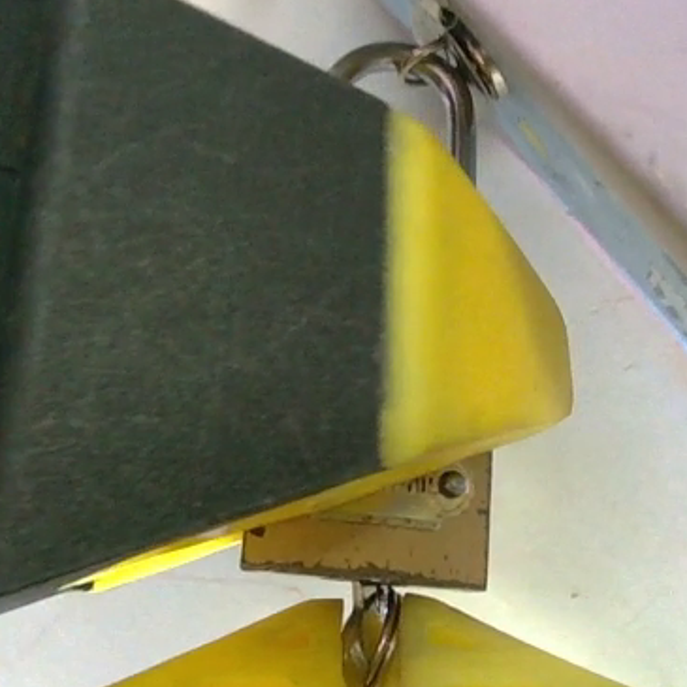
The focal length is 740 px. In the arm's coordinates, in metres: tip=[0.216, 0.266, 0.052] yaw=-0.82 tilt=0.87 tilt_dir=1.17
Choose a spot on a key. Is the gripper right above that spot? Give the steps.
Key: pixel (369, 627)
Where the gripper would land: (471, 631)
Error right in the picture ~ 0.002 m
Error up in the picture ~ 0.001 m
Picture right, in the arm's axes = (cos(yaw), sin(yaw)) = (cos(-0.82), sin(-0.82)) = (0.682, -0.731)
Picture up, in the arm's axes = (-sin(yaw), cos(yaw)) = (0.731, 0.682)
Move = error right * picture right + error up * picture up = 0.002 * (0.682, -0.731) + 0.001 * (0.731, 0.682) = (0.002, -0.001) m
Goal = tip + move = (0.216, 0.266) + (0.002, -0.001) = (0.218, 0.265) m
Length of the move = sqrt(0.002**2 + (-0.001)**2) = 0.002 m
Lined up (within 0.02 m)? 0.002 < 0.02, so yes
